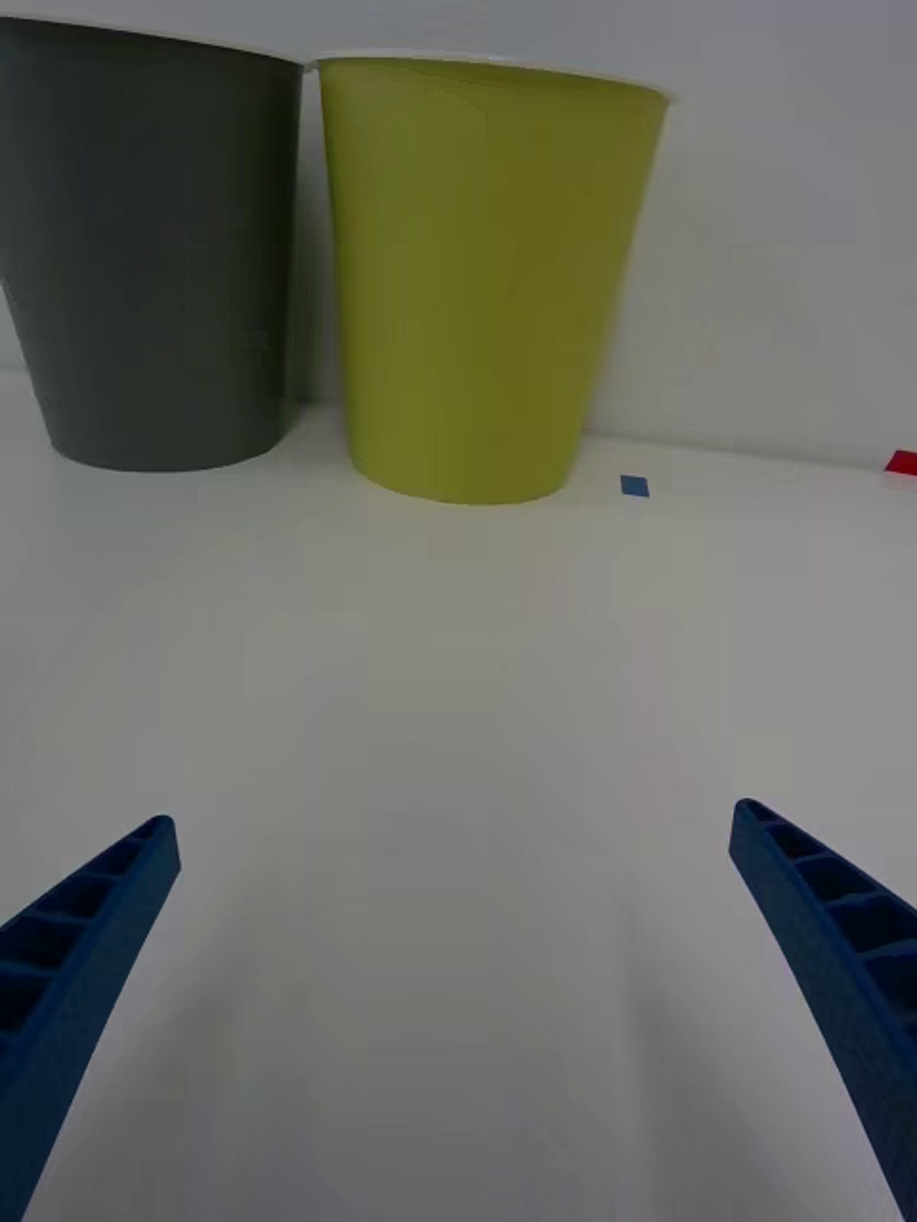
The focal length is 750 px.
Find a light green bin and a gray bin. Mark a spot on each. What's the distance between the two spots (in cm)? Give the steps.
Light green bin: at (480, 289), depth ≈ 40.1 cm
Gray bin: at (155, 251), depth ≈ 40.2 cm
Difference in the image plane ≈ 17.7 cm
Depth difference = 40.2 − 40.1 = 0.1 cm
Total distance = √(difference in the image plane² + depth difference²) = √(17.7² + 0.1²) = 17.7 cm
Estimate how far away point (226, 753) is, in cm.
26.8
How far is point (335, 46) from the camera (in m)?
0.497
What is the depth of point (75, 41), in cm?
34.0
